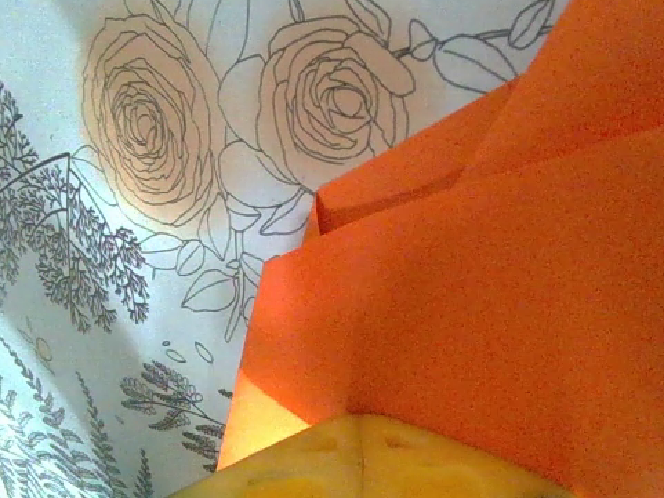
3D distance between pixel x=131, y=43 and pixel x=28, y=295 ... 9 cm
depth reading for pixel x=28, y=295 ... 15 cm
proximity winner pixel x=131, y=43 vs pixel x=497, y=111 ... Pixel x=497, y=111
